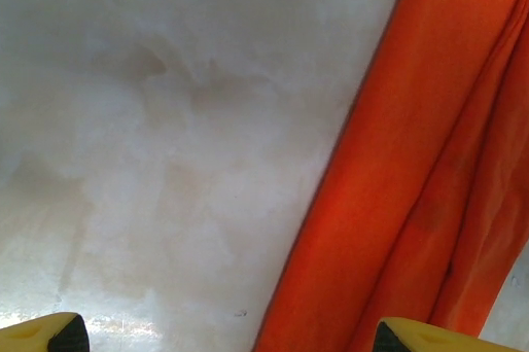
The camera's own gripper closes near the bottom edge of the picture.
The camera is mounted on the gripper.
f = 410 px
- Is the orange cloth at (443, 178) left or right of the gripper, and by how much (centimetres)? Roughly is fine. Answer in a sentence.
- Compared with the fingertips, the orange cloth at (443, 178) sits off to the side by 11 centimetres to the right.
